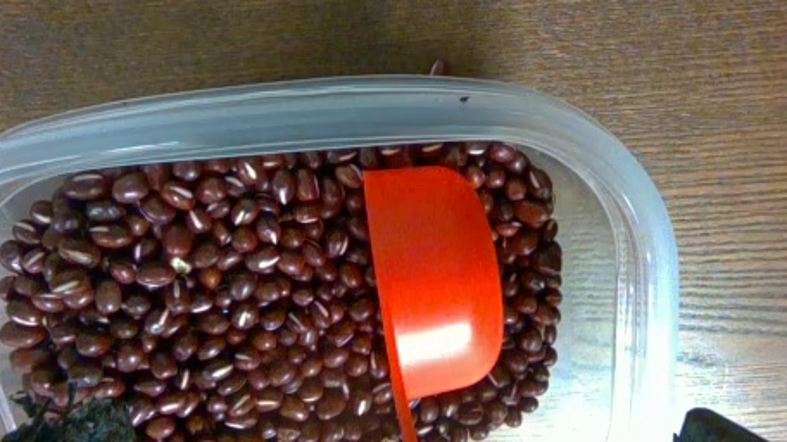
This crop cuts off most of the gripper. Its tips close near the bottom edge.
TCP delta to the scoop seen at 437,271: 0.006 m right, then 0.009 m up, then 0.039 m forward
